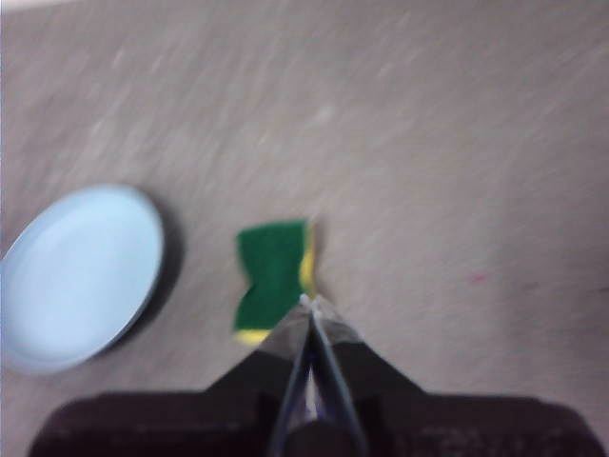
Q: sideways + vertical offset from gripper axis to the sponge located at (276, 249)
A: Move the gripper 3.1cm to the left and 8.3cm down.
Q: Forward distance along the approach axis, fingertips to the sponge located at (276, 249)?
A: About 23.0cm, forward only.
